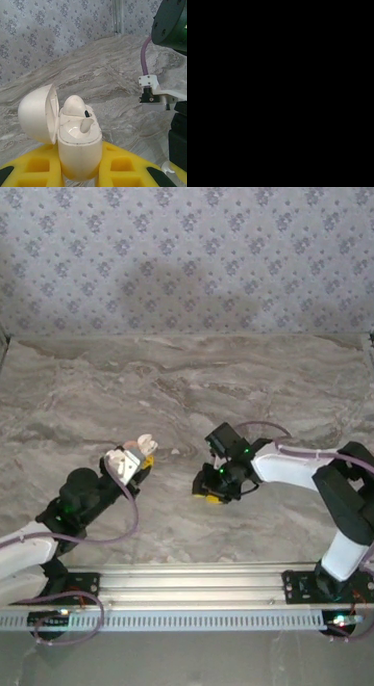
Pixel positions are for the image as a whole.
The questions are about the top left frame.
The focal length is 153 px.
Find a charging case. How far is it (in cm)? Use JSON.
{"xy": [79, 146], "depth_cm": 6.0}
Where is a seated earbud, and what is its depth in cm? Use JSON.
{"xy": [74, 106], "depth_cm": 8.6}
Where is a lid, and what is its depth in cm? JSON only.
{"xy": [38, 113], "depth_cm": 6.4}
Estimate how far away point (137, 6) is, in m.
0.72
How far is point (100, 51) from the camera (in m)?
0.62
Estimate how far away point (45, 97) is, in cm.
7.3
